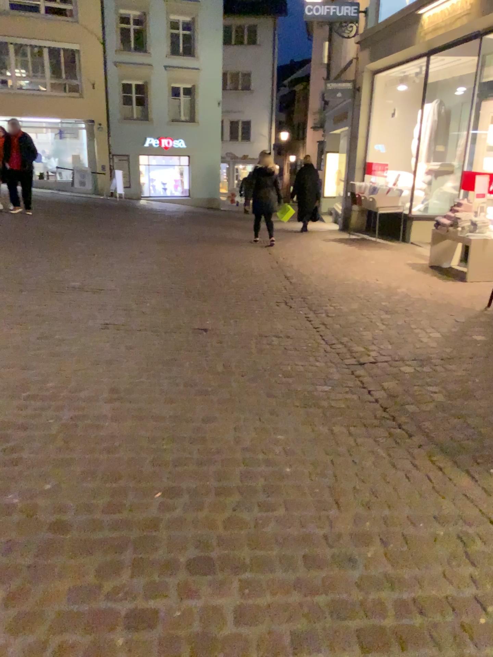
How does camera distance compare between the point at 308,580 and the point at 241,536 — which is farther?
the point at 241,536

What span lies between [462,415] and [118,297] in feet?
10.1

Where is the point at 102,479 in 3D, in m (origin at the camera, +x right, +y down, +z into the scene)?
(-0.58, 0.65, 2.21)

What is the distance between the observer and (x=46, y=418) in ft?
8.79

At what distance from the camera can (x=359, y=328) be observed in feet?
14.8

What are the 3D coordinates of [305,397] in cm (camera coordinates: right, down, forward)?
(35, 45, 316)

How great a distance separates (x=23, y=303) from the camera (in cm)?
446

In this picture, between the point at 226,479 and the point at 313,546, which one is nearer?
the point at 313,546

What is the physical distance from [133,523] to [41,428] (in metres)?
0.86

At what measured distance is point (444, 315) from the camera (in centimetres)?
487

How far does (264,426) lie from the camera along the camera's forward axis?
9.14ft

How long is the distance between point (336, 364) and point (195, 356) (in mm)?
960

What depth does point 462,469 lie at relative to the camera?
2.47 m

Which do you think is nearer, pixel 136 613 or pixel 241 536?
pixel 136 613

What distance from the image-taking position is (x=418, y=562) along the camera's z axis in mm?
1868

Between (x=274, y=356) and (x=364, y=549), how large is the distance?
1952 mm

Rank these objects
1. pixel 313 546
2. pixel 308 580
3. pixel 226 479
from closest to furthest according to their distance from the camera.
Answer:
pixel 308 580, pixel 313 546, pixel 226 479

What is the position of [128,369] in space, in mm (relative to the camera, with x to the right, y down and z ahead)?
(-719, 297, 3340)

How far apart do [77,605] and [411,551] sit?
3.69 ft

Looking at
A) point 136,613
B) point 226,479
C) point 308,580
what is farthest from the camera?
point 226,479

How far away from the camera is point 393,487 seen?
2311mm

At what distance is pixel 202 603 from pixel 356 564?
0.54 meters

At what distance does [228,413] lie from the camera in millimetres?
2895
